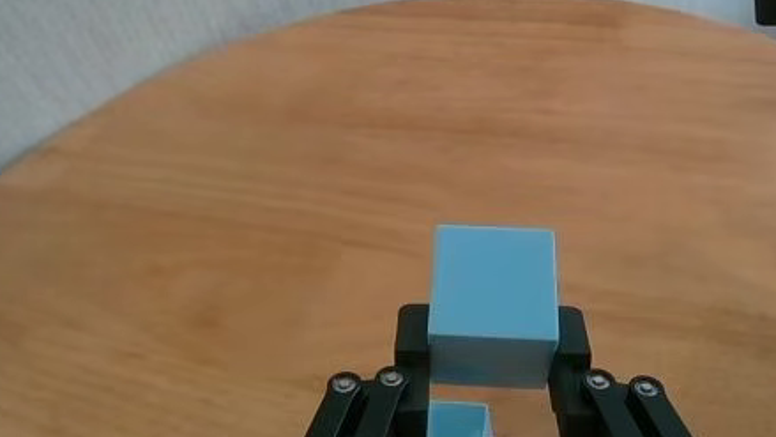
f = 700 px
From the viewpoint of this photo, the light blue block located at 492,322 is 6.2 inches away.
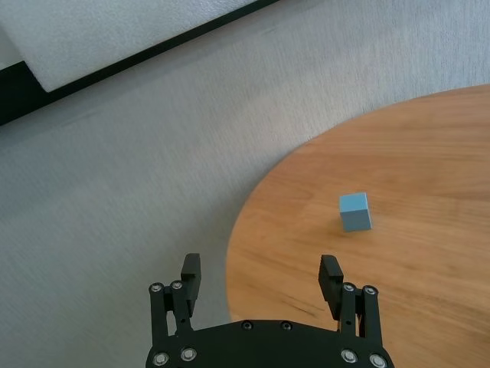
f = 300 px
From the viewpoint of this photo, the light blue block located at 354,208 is 12.9 inches away.
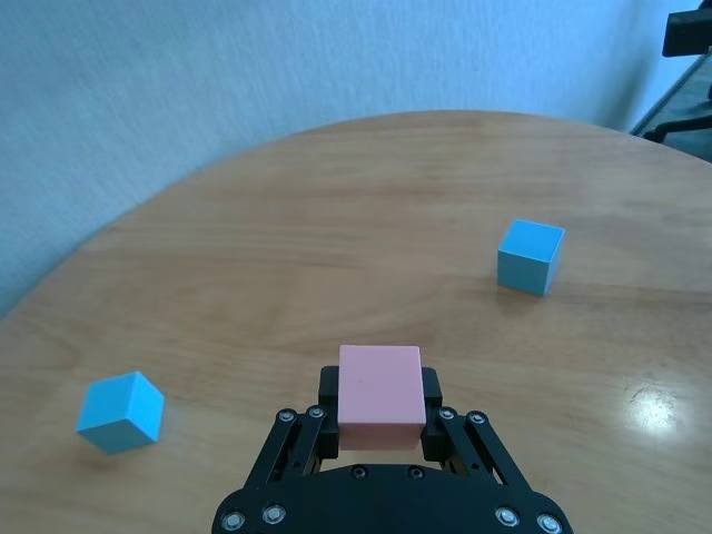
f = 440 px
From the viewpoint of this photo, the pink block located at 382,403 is 5.8 inches away.
